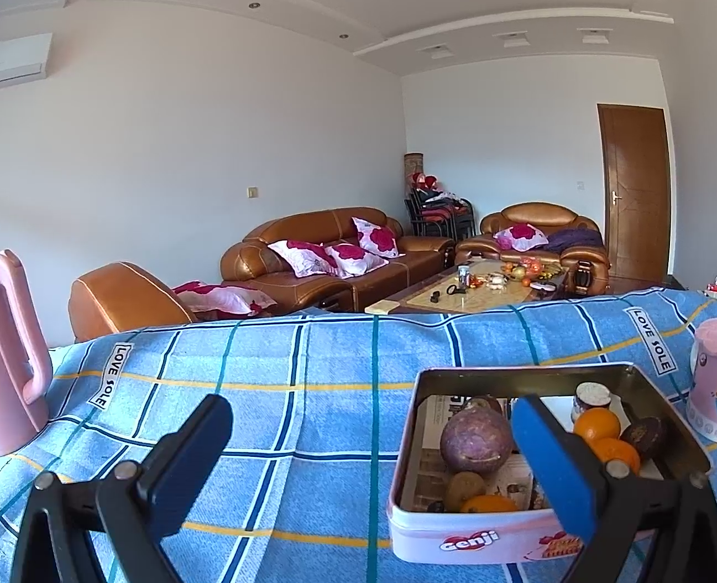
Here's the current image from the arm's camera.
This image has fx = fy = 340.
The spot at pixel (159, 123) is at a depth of 75 in.
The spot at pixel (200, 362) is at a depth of 13 in.
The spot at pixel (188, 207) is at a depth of 87 in.
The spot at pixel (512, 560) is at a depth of 5 in.
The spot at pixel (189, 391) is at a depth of 12 in.
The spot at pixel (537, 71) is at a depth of 122 in.
